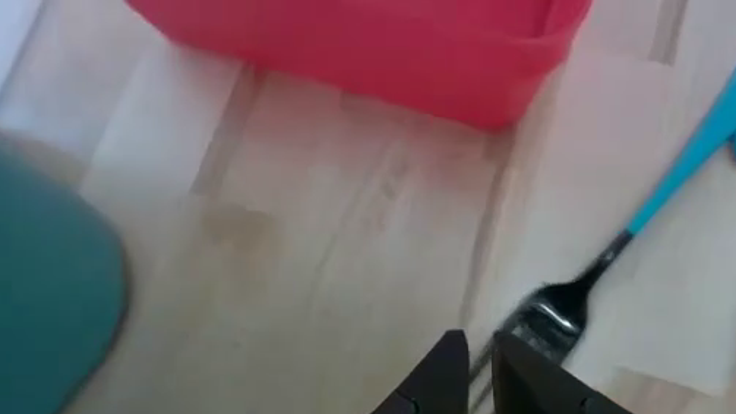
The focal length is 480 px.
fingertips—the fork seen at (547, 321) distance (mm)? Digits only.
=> 75
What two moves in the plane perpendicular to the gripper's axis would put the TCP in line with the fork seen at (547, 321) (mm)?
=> right: 31, then down: 24
